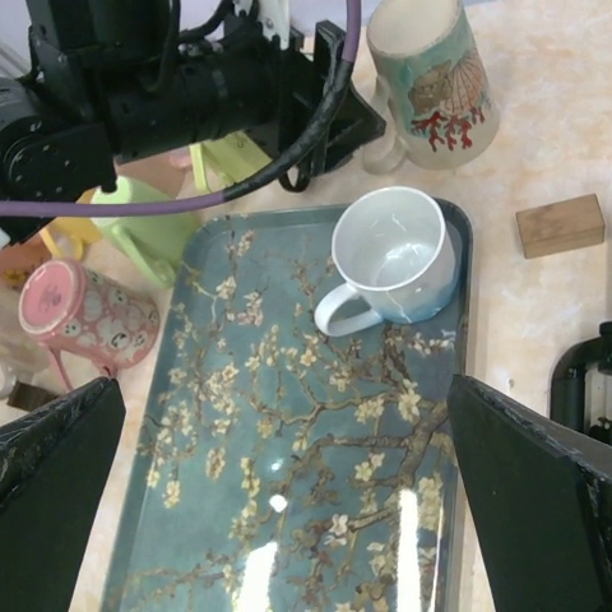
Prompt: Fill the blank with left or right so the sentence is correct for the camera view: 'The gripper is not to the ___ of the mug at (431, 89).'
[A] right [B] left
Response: [A]

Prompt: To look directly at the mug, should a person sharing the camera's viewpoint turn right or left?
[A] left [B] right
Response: [B]

